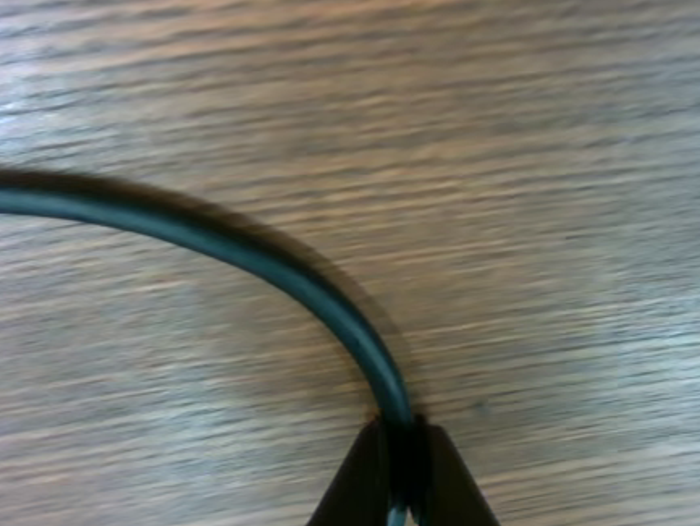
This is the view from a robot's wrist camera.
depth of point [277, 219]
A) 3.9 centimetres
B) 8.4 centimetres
B
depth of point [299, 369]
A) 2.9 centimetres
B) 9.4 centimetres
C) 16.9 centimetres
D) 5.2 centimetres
B
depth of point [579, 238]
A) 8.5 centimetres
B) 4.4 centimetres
A
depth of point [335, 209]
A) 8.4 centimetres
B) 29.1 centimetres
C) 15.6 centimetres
A
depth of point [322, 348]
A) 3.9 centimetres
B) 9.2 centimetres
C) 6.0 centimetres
B
